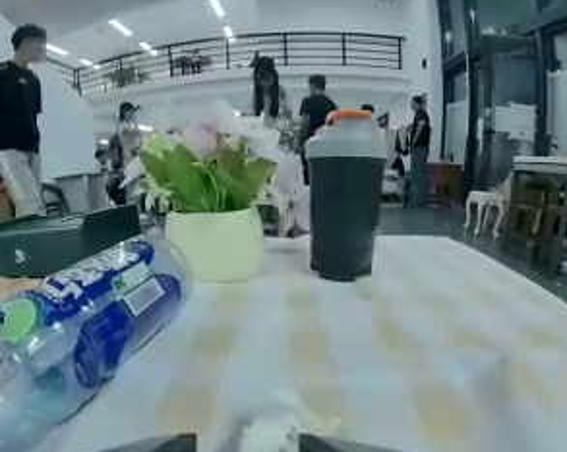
Report the depth value at pixel (417, 188). Measure in cm. Reply in plain English.
Answer: 473 cm or so.
Pixel (229, 136) — depth (cm)? Reply in plain English.
Answer: Approximately 31 cm.
Please determine how far apart pixel (461, 85) and pixel (492, 118) are. Measure in cm. Reply in plain English.
Answer: That's roughly 114 cm.
Estimate the real-world distance between pixel (465, 141) and pixel (417, 188). Measure in cm. Reply in plain English.
Answer: Around 119 cm, point to point.
